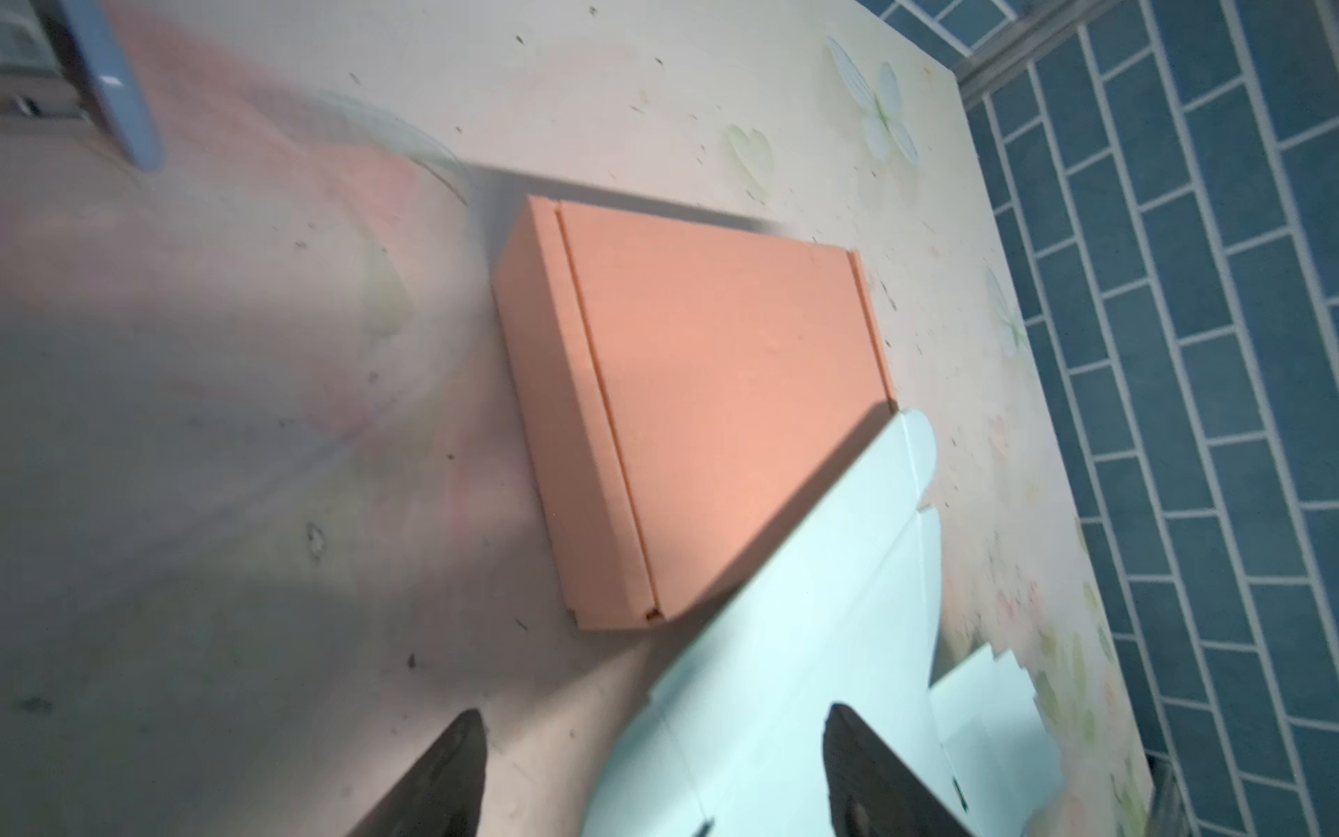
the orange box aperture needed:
10.2 cm
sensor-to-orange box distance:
13.8 cm
